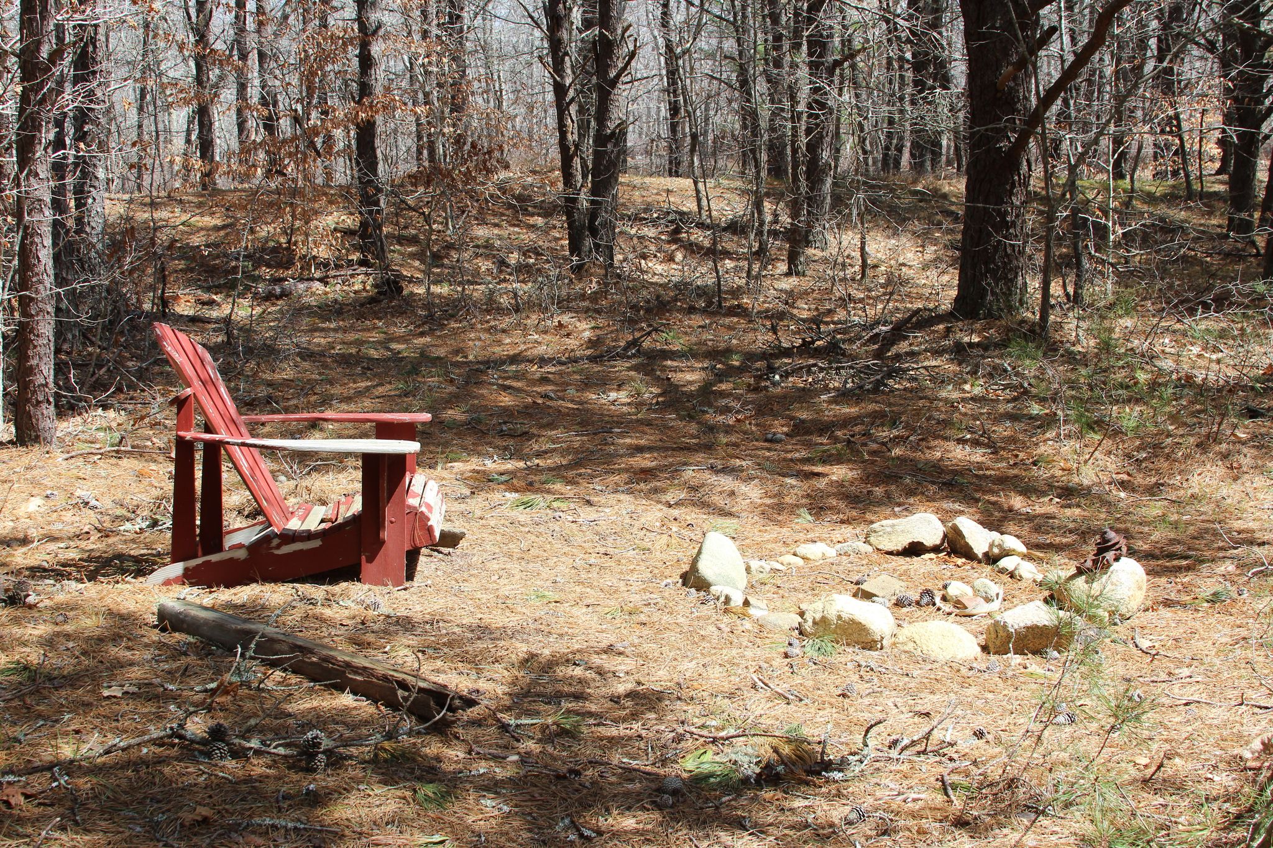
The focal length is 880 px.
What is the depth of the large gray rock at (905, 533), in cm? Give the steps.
Opposite edges: (865, 537), (944, 530)
Actual size ≈ 40.3 cm
Size in the image = √((944 - 865)² + (537 - 530)²) = 79 px
Depth = focal length · actual size / size in the image = 880 · 40.3 / 79 = 448.9 cm
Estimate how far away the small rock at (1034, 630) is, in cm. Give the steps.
Opposite edges: (985, 634), (1072, 621)
Actual size ≈ 32.5 cm
Size in the image = √((1072 - 985)² + (634 - 621)²) = 88 px
Depth = focal length · actual size / size in the image = 880 · 32.5 / 88 = 325.0 cm
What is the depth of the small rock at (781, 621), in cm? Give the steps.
Opposite edges: (755, 620), (801, 620)
Actual size ≈ 18.2 cm
Size in the image = 801 - 755 = 46 px
Depth = focal length · actual size / size in the image = 880 · 18.2 / 46 = 348.2 cm
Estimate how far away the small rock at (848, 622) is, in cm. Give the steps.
Opposite edges: (803, 610), (895, 631)
Actual size ≈ 35.3 cm
Size in the image = √((895 - 803)² + (631 - 610)²) = 94 px
Depth = focal length · actual size / size in the image = 880 · 35.3 / 94 = 330.5 cm
